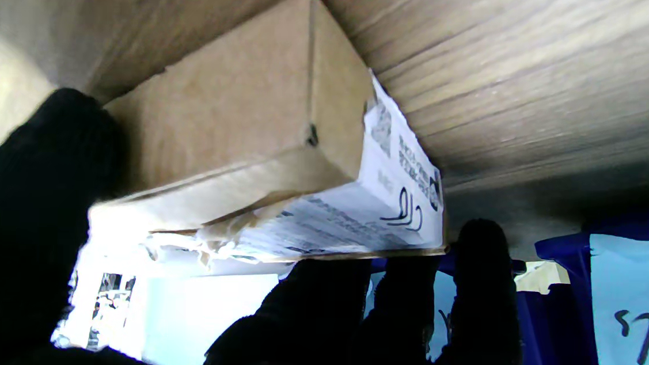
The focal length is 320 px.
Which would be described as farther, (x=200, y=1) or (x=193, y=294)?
(x=193, y=294)

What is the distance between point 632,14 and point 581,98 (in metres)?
0.027

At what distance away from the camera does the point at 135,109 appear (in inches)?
2.98

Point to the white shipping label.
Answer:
[368, 210]

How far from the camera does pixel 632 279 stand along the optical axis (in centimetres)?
15.5

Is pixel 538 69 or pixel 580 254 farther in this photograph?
pixel 580 254

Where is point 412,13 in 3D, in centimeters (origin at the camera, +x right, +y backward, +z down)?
(1.7, -6.1, -3.3)

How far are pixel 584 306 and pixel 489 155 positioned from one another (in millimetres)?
139

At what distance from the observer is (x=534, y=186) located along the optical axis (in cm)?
14.2

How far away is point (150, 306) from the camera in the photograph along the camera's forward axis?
0.958 m

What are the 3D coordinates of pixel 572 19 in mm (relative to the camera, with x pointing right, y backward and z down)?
(48, -61, -32)

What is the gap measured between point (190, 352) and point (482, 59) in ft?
3.166

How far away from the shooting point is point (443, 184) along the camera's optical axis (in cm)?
14.2

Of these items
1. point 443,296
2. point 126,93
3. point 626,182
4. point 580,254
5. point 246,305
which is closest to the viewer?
point 126,93

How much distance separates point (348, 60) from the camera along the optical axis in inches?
2.36

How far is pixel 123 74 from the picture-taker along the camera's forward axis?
0.075 meters

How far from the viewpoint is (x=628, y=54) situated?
68mm

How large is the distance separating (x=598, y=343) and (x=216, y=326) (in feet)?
2.634
